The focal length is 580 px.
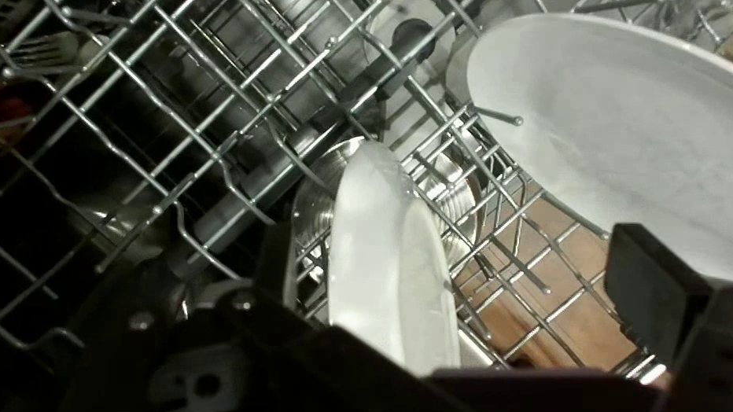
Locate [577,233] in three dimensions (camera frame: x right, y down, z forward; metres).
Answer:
(0.149, 0.020, 0.414)

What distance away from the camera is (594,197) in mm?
360

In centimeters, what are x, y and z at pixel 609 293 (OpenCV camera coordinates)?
(6.7, 2.4, 16.2)

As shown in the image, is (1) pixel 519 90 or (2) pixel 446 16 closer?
(1) pixel 519 90

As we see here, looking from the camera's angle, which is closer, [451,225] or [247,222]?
[247,222]

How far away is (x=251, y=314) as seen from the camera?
0.364 ft

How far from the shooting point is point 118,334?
10.2 cm

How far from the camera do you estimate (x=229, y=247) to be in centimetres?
36.7

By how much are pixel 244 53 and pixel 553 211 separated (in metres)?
0.480

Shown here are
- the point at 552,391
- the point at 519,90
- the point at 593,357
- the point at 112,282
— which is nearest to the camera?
the point at 552,391

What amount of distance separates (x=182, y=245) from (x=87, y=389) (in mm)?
274

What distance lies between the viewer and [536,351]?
0.439m

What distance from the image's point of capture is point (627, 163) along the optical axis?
307 mm

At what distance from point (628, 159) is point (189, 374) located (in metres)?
0.262

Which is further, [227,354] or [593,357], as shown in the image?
[593,357]

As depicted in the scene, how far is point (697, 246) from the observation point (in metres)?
0.327

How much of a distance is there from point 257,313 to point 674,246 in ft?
0.996

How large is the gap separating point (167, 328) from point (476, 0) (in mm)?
301

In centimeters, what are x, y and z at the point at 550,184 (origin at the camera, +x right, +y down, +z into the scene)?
(11.8, -1.4, 37.6)

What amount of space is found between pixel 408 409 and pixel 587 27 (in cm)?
19.5

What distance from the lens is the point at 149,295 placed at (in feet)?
1.088

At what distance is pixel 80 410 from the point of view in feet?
0.280

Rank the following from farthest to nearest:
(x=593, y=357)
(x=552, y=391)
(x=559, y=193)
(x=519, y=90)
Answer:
(x=593, y=357) > (x=559, y=193) > (x=519, y=90) > (x=552, y=391)
